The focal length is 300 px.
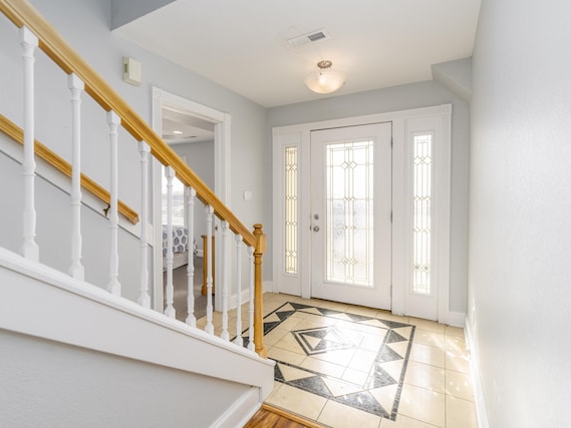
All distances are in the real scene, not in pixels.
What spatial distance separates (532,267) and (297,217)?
295 cm

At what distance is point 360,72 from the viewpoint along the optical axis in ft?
9.15

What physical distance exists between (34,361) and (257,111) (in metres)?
3.33

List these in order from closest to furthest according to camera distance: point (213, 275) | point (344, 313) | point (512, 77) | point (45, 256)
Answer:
point (512, 77)
point (45, 256)
point (344, 313)
point (213, 275)

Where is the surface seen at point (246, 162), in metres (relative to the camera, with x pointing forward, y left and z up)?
(3.48, 0.46, 0.60)

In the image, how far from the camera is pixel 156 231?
7.53 ft

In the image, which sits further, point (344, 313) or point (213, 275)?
point (213, 275)

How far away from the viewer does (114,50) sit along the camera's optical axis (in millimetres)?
2121

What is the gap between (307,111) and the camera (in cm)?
357

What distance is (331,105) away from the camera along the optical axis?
11.3 ft

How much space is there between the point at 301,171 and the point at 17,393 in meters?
3.12

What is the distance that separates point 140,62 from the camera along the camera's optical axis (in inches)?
90.3

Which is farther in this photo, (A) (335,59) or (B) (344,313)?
(B) (344,313)

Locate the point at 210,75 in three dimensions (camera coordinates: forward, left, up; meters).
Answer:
(2.85, 0.73, 1.34)

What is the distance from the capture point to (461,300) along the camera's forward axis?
2879 mm

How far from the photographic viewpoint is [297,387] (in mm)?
1959

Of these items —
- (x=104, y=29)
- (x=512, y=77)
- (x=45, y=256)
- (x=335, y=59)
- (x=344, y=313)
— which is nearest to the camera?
(x=512, y=77)

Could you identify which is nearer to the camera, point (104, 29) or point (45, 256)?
point (45, 256)

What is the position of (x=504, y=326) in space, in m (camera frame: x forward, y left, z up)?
(1.11, -0.81, -0.41)

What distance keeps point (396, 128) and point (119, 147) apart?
2582mm

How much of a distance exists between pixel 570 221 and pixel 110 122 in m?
1.29

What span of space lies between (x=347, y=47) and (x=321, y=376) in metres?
2.48

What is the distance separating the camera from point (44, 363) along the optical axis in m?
0.84
